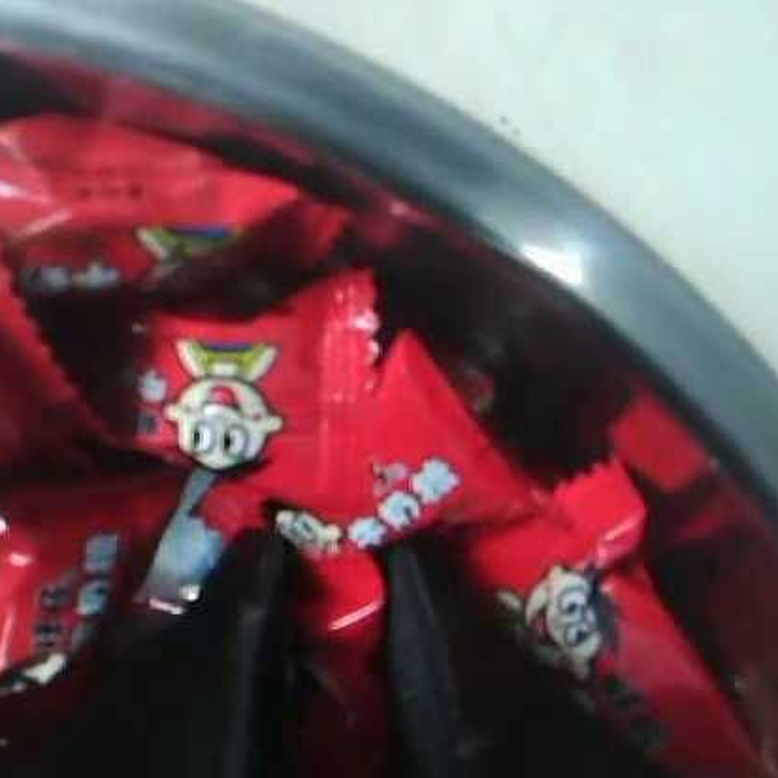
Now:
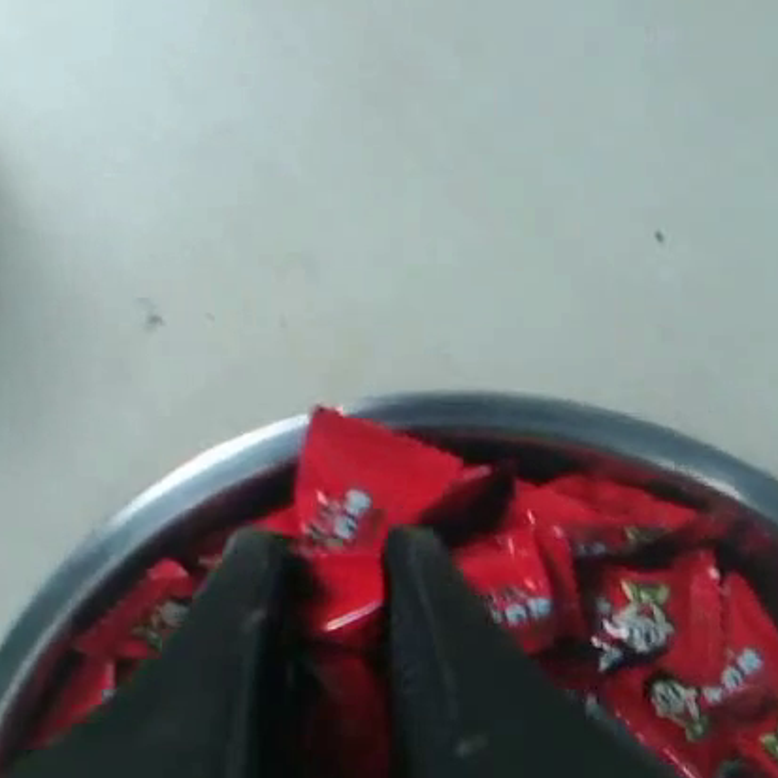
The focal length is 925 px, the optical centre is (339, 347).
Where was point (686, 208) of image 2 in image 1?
out of view
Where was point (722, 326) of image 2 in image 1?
out of view
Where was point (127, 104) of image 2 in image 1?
out of view
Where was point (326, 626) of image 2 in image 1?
moved
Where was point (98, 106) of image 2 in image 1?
out of view
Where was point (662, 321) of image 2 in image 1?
out of view
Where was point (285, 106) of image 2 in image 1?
out of view
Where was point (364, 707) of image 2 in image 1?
moved
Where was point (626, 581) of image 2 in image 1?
[190, 335]
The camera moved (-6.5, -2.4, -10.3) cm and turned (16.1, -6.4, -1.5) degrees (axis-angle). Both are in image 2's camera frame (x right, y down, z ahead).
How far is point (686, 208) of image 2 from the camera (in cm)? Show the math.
Match in image 1: out of view, so can't triangulate
Depth by eye: about 21.6 cm
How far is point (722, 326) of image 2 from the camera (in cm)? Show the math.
Match in image 1: out of view, so can't triangulate
Depth by eye: about 21.5 cm
